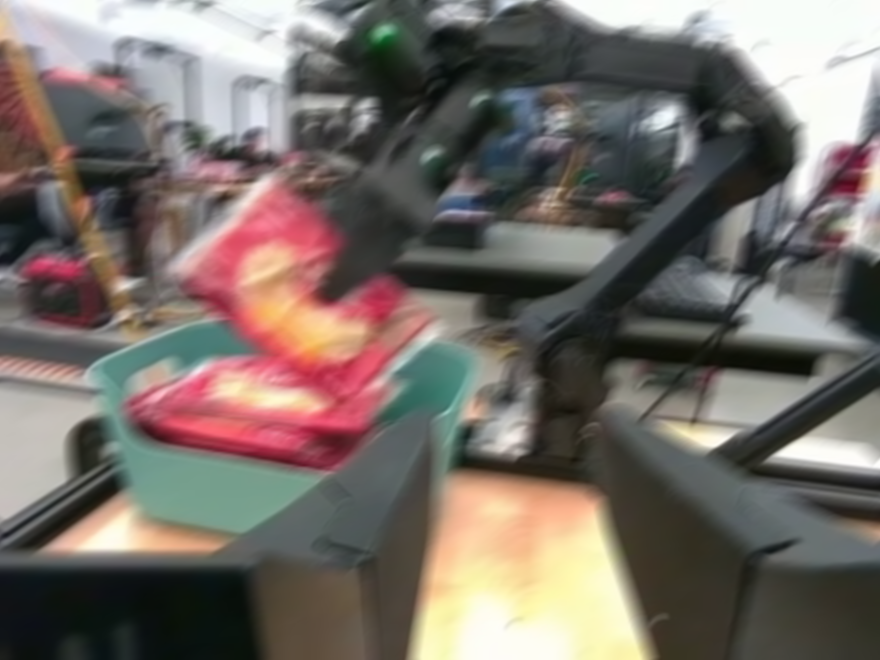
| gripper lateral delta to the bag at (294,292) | 5 inches left |
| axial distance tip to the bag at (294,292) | 12 inches |
